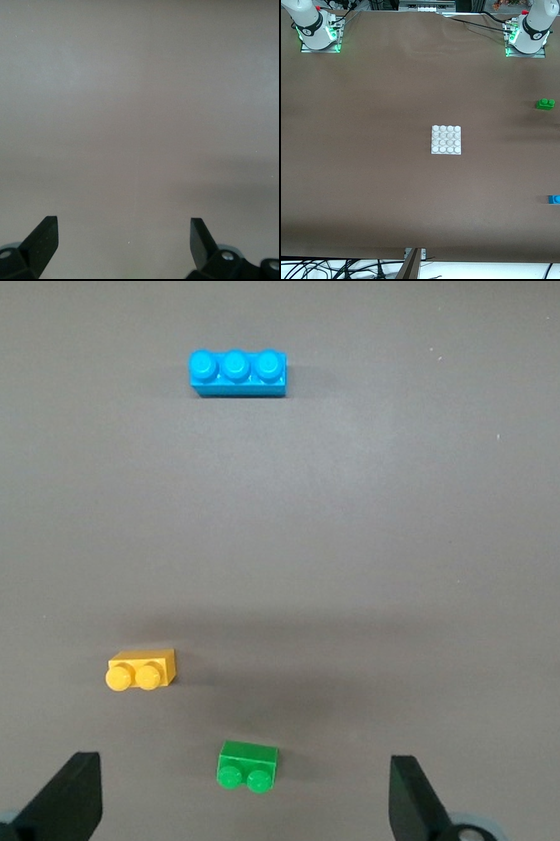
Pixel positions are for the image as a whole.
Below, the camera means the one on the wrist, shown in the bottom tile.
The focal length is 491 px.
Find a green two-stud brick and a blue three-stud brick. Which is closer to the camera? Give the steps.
Green two-stud brick: pixel (250, 764), depth ~ 52.8 cm
Blue three-stud brick: pixel (237, 370), depth ~ 46.2 cm
Depths: 46.2 < 52.8
Closer: blue three-stud brick
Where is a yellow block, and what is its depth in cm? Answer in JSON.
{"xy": [141, 671], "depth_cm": 50.3}
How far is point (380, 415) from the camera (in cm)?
51.3
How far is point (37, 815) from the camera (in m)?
0.12
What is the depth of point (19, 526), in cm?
54.1
